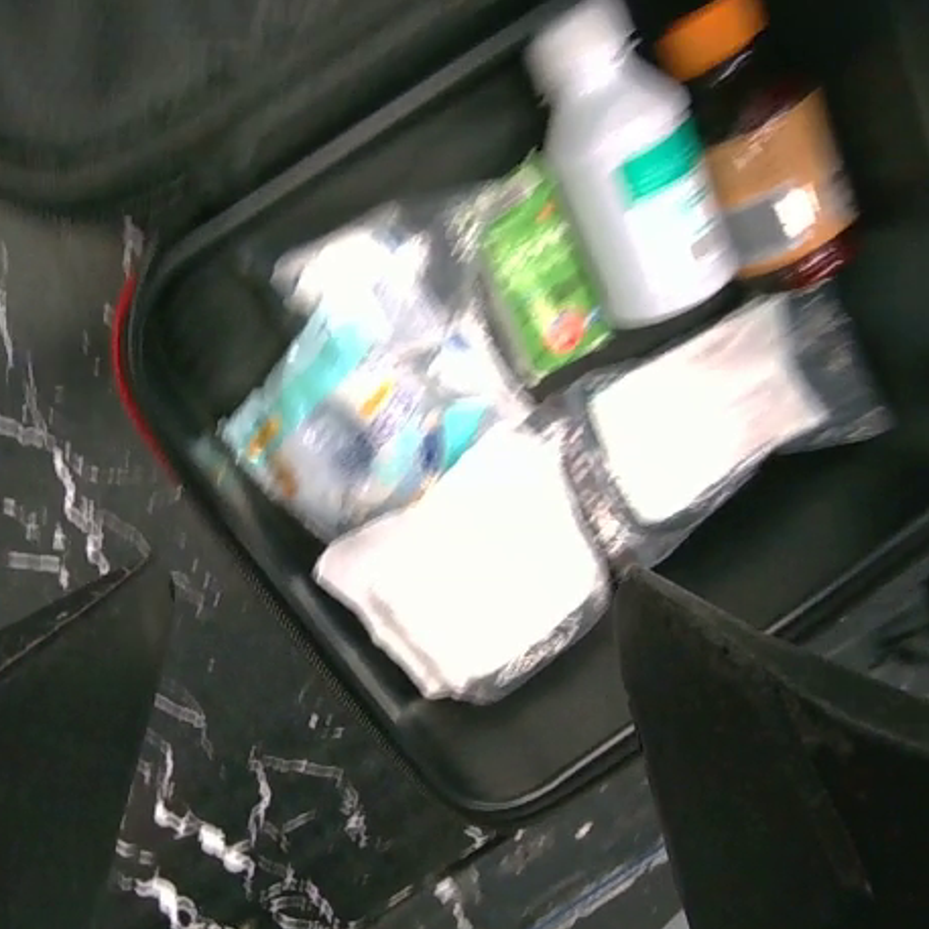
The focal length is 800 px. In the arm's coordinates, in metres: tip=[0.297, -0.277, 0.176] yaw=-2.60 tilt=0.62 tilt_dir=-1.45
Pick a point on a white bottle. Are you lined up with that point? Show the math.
White bottle: pixel (623, 151)
Where the gripper would land if lowered vertically: (289, 418)
Gap right in the picture: about 0.106 m
Gap up in the picture: about 0.085 m
Picture right, in the arm's axes = (cos(yaw), sin(yaw)) = (cos(-2.60), sin(-2.60)) = (-0.857, -0.516)
Picture up, in the arm's axes = (-sin(yaw), cos(yaw)) = (0.516, -0.857)
Move = gap right * picture right + gap up * picture up = 0.106 * (-0.857, -0.516) + 0.085 * (0.516, -0.857) = (-0.047, -0.128) m
New position = tip + move = (0.297, -0.277) + (-0.047, -0.128) = (0.250, -0.405) m
Length of the move = sqrt((-0.047)^2 + (-0.128)^2) = 0.136 m
Lined up (within 0.02 m)? 0.136 >= 0.02, so no
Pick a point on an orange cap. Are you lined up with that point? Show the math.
Orange cap: pixel (726, 25)
Where the gripper would land if lowered vertically: (289, 418)
Gap right in the picture: about 0.143 m
Gap up in the picture: about 0.124 m
Picture right, in the arm's axes = (cos(yaw), sin(yaw)) = (cos(-2.60), sin(-2.60)) = (-0.857, -0.516)
Picture up, in the arm's axes = (-sin(yaw), cos(yaw)) = (0.516, -0.857)
Move = gap right * picture right + gap up * picture up = 0.143 * (-0.857, -0.516) + 0.124 * (0.516, -0.857) = (-0.059, -0.180) m
New position = tip + move = (0.297, -0.277) + (-0.059, -0.180) = (0.238, -0.457) m
Length of the move = sqrt((-0.059)^2 + (-0.180)^2) = 0.189 m
Lined up (within 0.02 m)? 0.189 >= 0.02, so no
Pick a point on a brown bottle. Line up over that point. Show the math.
Brown bottle: pixel (763, 120)
Where the gripper would land if lowered vertically: (289, 418)
Gap right in the picture: about 0.156 m
Gap up in the picture: about 0.095 m
Picture right, in the arm's axes = (cos(yaw), sin(yaw)) = (cos(-2.60), sin(-2.60)) = (-0.857, -0.516)
Picture up, in the arm's axes = (-sin(yaw), cos(yaw)) = (0.516, -0.857)
Move = gap right * picture right + gap up * picture up = 0.156 * (-0.857, -0.516) + 0.095 * (0.516, -0.857) = (-0.085, -0.162) m
New position = tip + move = (0.297, -0.277) + (-0.085, -0.162) = (0.212, -0.439) m
Length of the move = sqrt((-0.085)^2 + (-0.162)^2) = 0.183 m
Lined up to begin with (within 0.02 m)? 0.183 >= 0.02, so no
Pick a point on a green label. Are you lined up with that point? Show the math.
Green label: pixel (659, 167)
Where the gripper would land if lowered vertically: (289, 418)
Gap right in the picture: about 0.119 m
Gap up in the picture: about 0.080 m
Picture right, in the arm's axes = (cos(yaw), sin(yaw)) = (cos(-2.60), sin(-2.60)) = (-0.857, -0.516)
Picture up, in the arm's axes = (-sin(yaw), cos(yaw)) = (0.516, -0.857)
Move = gap right * picture right + gap up * picture up = 0.119 * (-0.857, -0.516) + 0.080 * (0.516, -0.857) = (-0.061, -0.130) m
New position = tip + move = (0.297, -0.277) + (-0.061, -0.130) = (0.236, -0.407) m
Length of the move = sqrt((-0.061)^2 + (-0.130)^2) = 0.144 m
Lined up (within 0.02 m)? 0.144 >= 0.02, so no
